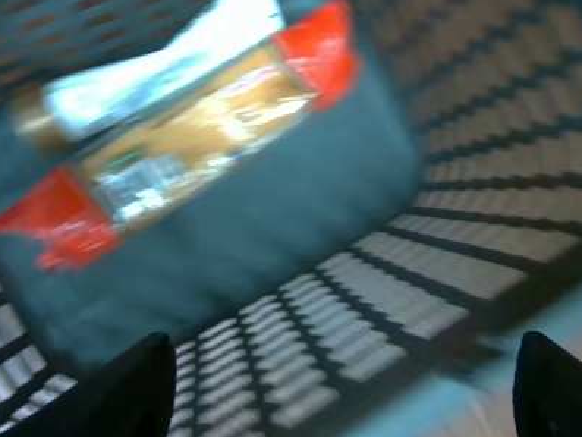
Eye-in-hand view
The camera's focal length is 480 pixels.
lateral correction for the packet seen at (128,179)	left
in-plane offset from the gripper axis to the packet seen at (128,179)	left 15 centimeters, then down 7 centimeters
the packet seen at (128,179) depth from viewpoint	35 centimeters
